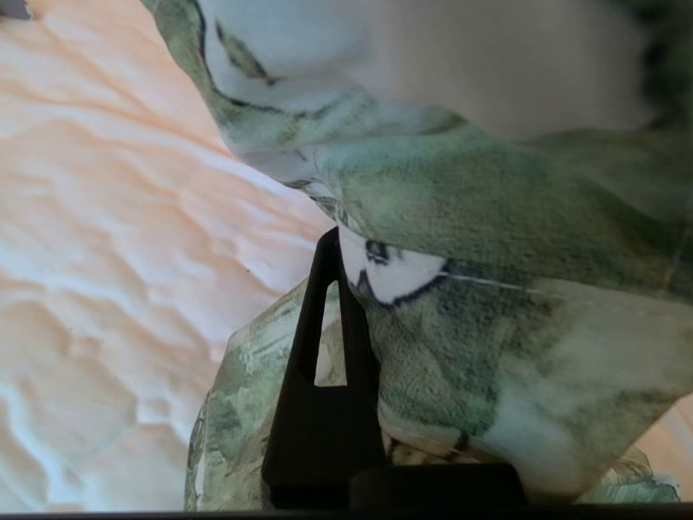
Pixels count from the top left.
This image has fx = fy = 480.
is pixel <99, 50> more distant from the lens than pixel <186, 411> Yes
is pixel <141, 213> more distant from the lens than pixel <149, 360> Yes
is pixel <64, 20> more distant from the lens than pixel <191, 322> Yes
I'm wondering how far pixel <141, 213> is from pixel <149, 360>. 12.1 centimeters
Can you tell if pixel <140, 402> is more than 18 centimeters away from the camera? Yes
